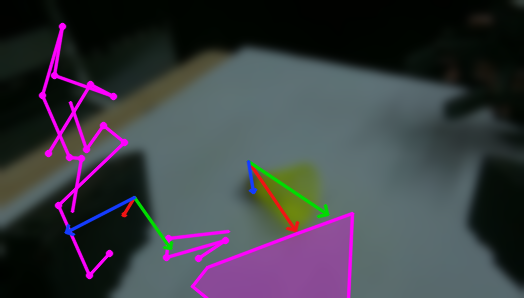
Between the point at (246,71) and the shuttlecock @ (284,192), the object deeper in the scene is the point at (246,71).
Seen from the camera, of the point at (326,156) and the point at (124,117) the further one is the point at (124,117).
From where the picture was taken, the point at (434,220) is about 31.6 centimetres away.
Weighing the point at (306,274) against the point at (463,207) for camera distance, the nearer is the point at (306,274).
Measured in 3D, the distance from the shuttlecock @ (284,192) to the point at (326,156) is 10.8 centimetres.
